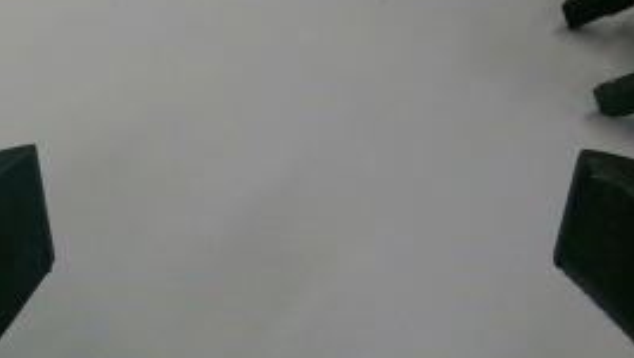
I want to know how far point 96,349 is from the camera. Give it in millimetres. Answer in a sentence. From where the picture was taken, point 96,349 is about 197 millimetres away.
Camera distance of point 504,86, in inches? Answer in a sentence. In this image, the depth of point 504,86 is roughly 12 inches.
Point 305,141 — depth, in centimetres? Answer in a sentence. From the lens, point 305,141 is about 27 centimetres away.
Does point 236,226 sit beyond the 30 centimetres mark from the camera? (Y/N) N
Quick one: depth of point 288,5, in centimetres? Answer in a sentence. In this image, the depth of point 288,5 is roughly 33 centimetres.
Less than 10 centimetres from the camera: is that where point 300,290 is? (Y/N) N
